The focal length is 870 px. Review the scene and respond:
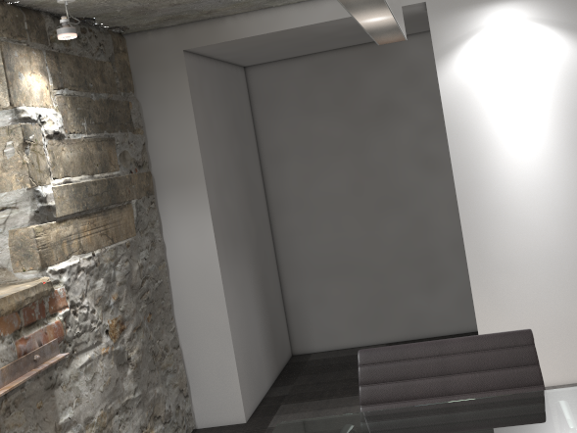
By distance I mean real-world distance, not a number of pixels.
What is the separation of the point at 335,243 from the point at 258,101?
1.10m

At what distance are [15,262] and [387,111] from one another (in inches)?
120

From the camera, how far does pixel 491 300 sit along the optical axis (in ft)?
14.5

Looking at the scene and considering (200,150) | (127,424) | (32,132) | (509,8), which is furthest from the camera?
(200,150)

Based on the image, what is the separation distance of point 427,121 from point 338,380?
1794 mm

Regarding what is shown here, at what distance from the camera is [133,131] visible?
4.50 m

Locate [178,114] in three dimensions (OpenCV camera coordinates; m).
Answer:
(-0.58, -0.54, 4.62)

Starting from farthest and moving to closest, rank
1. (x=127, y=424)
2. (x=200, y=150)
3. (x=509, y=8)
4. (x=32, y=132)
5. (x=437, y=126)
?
(x=437, y=126) > (x=200, y=150) > (x=509, y=8) > (x=127, y=424) > (x=32, y=132)

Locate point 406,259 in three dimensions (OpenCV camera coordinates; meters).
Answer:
(0.79, 0.29, 5.85)

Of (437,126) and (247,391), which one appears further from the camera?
(437,126)

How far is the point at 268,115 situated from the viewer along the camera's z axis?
19.4 feet

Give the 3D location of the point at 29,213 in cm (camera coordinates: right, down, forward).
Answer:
(-99, -2, 339)

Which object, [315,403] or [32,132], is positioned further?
[315,403]

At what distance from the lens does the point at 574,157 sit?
426 cm

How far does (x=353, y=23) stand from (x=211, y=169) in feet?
3.65

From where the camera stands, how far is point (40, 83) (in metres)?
3.56

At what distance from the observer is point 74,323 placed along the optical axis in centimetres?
355

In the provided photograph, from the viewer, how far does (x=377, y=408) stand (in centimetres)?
232

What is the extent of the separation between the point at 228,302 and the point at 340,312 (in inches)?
55.9

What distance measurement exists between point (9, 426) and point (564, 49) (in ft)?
9.91

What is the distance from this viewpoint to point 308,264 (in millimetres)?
5974

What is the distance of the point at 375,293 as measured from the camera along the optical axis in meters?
5.91

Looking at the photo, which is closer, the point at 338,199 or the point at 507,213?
the point at 507,213
